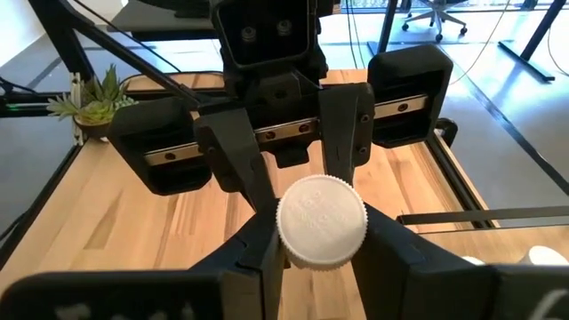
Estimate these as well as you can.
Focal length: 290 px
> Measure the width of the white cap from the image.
Roughly 2.6 cm.
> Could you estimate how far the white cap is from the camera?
Roughly 8.3 cm.
